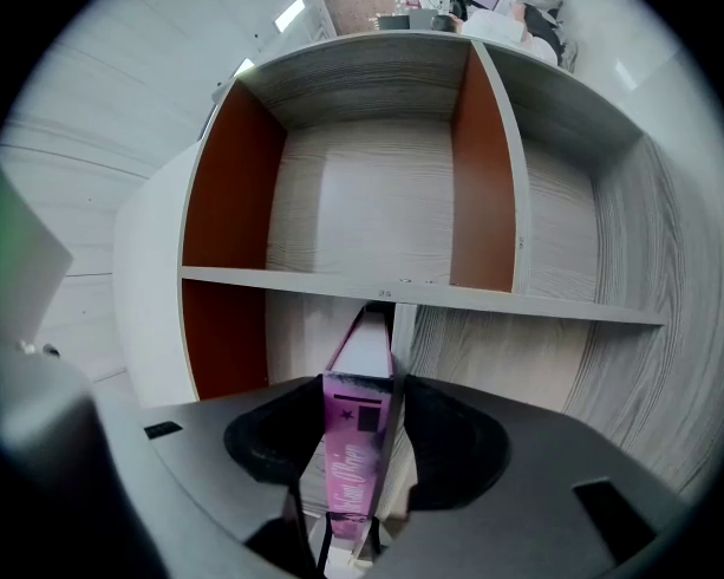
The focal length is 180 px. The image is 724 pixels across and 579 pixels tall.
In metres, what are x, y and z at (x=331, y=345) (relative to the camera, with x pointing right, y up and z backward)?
(-0.044, -0.080, -0.246)

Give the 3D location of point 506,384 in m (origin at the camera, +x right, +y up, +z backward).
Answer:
(0.207, -0.138, -0.198)

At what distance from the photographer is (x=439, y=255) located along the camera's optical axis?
0.697 ft

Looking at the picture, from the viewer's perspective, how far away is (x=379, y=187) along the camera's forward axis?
221 millimetres

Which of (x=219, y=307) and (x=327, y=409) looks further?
(x=219, y=307)

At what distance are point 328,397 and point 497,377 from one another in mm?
248

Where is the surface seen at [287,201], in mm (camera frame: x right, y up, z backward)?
(-117, 138, -251)

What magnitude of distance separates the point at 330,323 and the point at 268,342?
0.122m

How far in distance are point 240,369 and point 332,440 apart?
8.55 inches

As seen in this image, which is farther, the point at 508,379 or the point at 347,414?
the point at 508,379

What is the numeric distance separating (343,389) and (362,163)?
26.9 cm

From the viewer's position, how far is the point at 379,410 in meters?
0.080

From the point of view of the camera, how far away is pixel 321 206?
240 mm

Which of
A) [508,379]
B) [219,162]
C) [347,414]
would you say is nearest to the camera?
[347,414]

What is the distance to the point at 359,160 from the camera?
22.2 cm

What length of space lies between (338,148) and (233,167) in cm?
15.2

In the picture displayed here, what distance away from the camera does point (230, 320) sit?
8.36 inches

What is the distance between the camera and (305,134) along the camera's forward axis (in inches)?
9.27

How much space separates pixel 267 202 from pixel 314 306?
0.595ft

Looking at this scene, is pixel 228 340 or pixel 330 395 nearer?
pixel 330 395

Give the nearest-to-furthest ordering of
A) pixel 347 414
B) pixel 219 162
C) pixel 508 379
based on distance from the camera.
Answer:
1. pixel 347 414
2. pixel 219 162
3. pixel 508 379

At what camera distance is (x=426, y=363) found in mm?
215

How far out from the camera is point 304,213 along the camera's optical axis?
0.809ft
